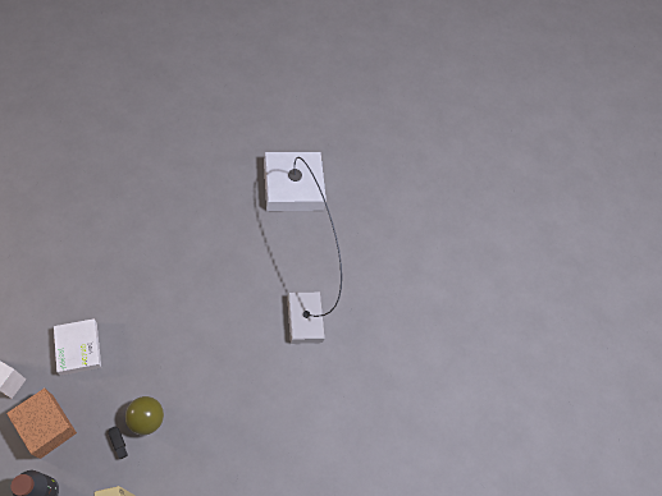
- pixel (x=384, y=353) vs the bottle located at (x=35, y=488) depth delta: 31 centimeters
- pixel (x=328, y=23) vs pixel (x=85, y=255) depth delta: 39 centimeters
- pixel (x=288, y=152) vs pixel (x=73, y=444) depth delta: 30 centimeters
